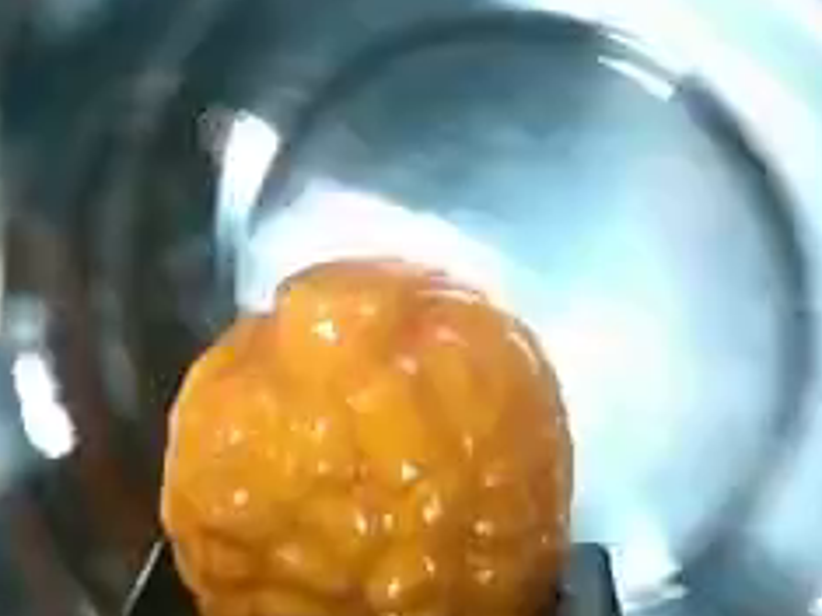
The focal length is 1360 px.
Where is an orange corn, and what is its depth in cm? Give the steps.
Location: (369, 463)
Opposite edges: (201, 612), (543, 612)
Apparent span = 543 - 201 = 342 px
Physical span ≈ 3.3 cm
Distance = focal length × physical span / apparent span = 1360 × 3.3 / 342 = 13.1 cm
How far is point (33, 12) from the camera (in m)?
0.253
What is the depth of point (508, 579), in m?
0.130
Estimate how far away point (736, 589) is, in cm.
27.0
